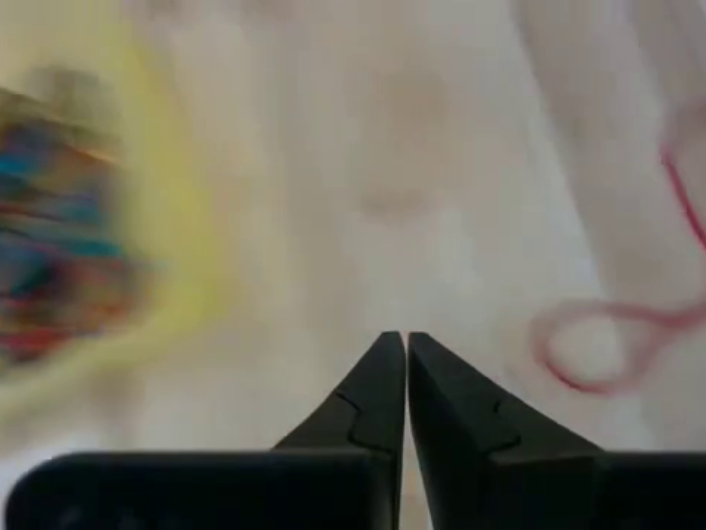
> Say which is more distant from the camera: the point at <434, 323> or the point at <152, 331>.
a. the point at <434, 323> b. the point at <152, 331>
b.
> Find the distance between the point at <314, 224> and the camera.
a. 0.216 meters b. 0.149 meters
a.
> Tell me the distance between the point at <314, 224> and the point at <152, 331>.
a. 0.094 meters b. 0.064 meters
a.
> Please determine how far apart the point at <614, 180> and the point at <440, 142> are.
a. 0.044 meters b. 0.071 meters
b.
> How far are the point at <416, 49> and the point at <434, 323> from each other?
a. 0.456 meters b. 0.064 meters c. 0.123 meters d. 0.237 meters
c.
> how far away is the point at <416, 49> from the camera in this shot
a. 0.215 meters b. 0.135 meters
a.
